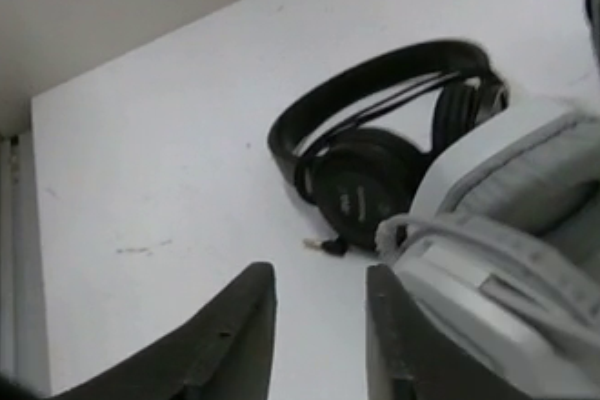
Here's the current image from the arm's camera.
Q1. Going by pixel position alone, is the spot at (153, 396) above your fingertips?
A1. no

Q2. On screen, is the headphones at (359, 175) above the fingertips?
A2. yes

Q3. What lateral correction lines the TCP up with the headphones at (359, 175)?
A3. 1.2 centimeters right

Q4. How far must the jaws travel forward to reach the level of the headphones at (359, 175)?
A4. 16.6 centimeters

